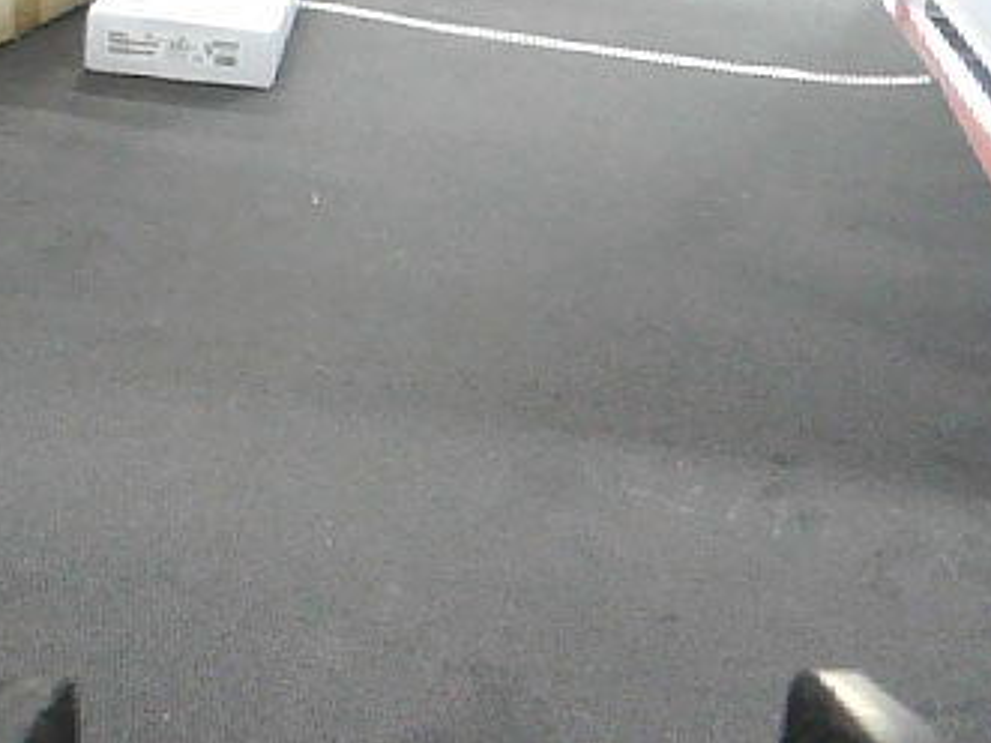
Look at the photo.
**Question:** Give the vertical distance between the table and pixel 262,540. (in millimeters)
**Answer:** 0 millimetres

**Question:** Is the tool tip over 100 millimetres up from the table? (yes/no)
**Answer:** yes

